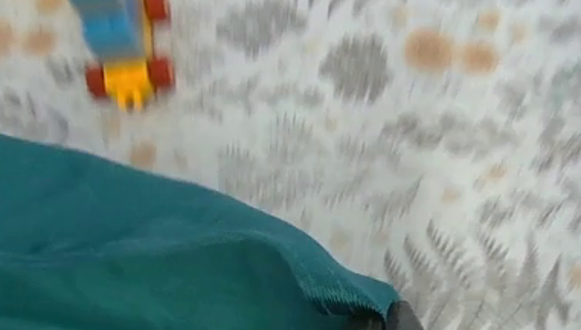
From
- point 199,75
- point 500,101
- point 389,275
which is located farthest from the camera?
point 199,75

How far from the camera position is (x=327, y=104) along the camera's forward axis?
1.721ft

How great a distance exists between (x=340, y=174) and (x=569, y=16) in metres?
0.236

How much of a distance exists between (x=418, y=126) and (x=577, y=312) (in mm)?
182

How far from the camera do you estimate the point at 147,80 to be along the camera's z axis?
1.718ft

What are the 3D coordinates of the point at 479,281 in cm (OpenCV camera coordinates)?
(13.3, 8.2, 44.6)

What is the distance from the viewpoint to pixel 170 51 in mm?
564

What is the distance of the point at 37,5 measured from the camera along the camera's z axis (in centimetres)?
60.1

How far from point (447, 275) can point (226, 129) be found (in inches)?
8.01

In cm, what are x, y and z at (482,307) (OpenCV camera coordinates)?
(13.3, 9.9, 43.8)

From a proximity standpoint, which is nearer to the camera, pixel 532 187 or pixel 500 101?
pixel 532 187

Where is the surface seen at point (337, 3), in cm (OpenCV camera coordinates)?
(4.2, -13.3, 56.6)

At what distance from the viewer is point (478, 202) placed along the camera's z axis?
1.549ft

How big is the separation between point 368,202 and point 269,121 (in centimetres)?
10.3

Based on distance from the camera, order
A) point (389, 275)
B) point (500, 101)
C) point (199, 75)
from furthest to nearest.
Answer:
1. point (199, 75)
2. point (500, 101)
3. point (389, 275)

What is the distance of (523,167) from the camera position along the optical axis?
1.573ft

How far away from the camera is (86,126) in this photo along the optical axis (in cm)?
54.2

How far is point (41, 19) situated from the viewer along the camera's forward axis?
594mm

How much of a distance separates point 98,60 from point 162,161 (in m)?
0.085

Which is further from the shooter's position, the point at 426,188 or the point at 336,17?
the point at 336,17

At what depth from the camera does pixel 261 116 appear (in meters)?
0.527

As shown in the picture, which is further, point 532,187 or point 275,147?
point 275,147

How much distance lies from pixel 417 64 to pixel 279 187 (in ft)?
0.490
